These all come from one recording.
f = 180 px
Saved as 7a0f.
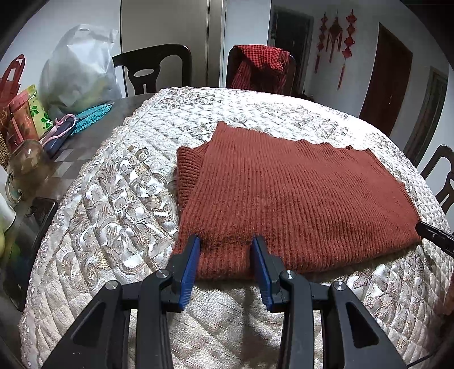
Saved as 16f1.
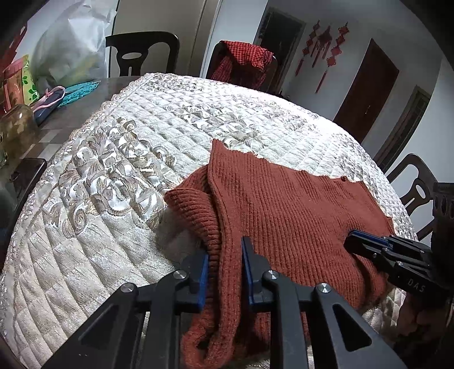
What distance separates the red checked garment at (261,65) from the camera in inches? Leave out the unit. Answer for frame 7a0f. 28.5
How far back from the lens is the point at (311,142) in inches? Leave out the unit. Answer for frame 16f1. 13.3
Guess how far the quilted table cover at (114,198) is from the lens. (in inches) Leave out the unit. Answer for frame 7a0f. 6.4
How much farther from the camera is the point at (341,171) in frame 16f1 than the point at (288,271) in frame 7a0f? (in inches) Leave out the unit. 8.5
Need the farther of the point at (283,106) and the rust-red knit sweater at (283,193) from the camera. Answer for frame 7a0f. point at (283,106)
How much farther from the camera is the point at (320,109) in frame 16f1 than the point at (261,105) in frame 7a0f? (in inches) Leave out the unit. 67.8
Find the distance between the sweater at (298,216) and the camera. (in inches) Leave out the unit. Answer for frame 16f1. 6.0
